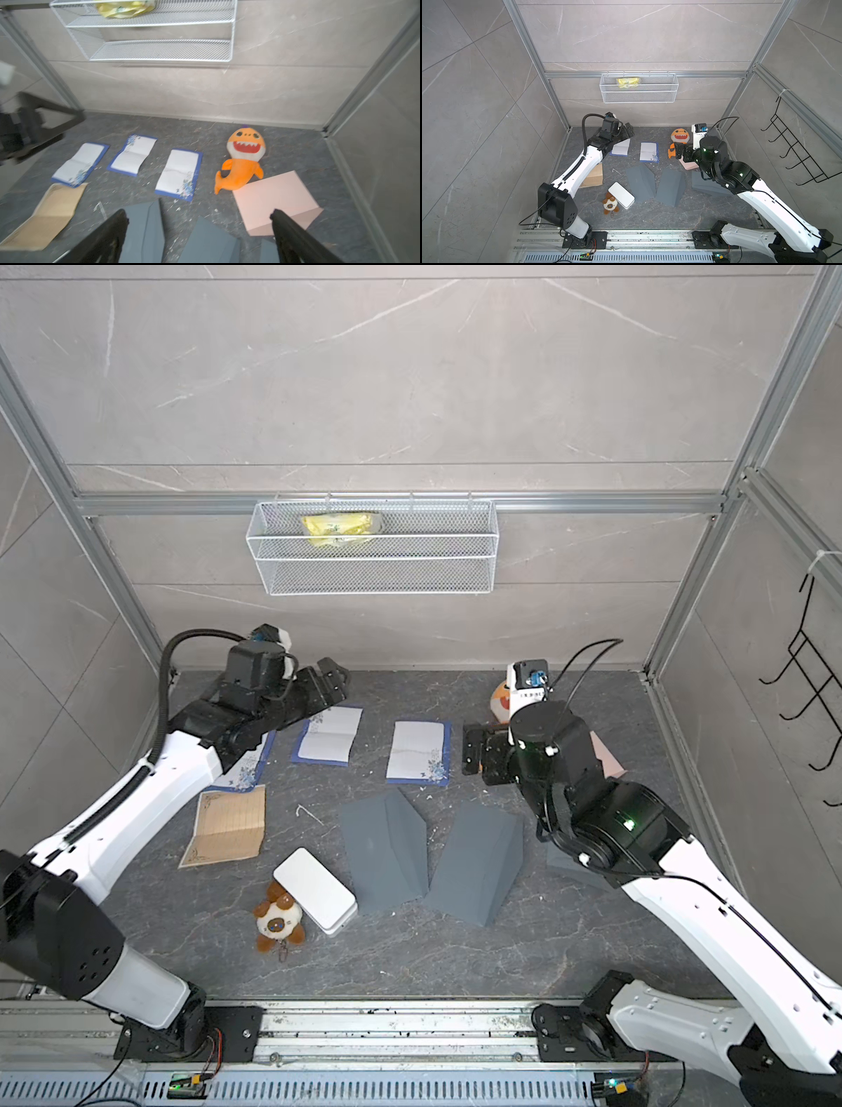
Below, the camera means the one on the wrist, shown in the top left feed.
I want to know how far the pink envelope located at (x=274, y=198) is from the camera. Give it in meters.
About 0.440 m from the camera.

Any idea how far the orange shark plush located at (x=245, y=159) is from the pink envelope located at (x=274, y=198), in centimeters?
I'd say 13.9 cm.

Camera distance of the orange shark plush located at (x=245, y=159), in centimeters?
It's roughly 44.4 cm from the lens.

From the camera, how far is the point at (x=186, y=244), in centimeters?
The point at (x=186, y=244) sits about 38.1 cm away.

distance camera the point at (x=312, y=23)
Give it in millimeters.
Depth: 391 mm.

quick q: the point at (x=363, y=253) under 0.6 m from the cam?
yes

